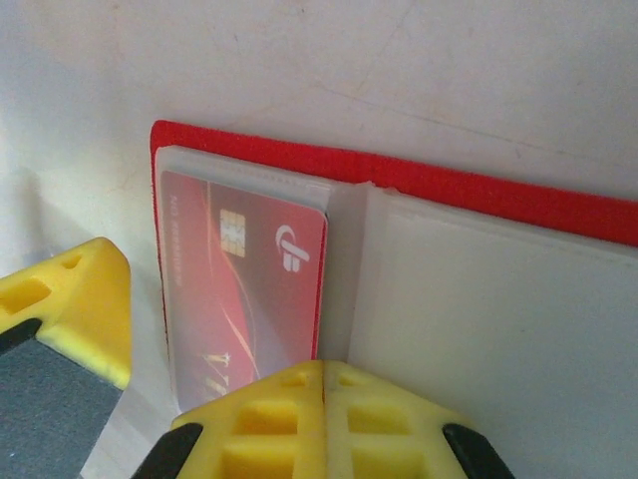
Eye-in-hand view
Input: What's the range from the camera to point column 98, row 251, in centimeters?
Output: approx. 11 centimetres
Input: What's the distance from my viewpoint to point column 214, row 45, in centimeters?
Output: approx. 10 centimetres
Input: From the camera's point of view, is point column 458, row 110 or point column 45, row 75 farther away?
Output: point column 45, row 75
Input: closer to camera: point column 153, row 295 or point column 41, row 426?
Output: point column 41, row 426
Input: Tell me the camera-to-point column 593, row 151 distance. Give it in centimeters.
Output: approx. 6 centimetres
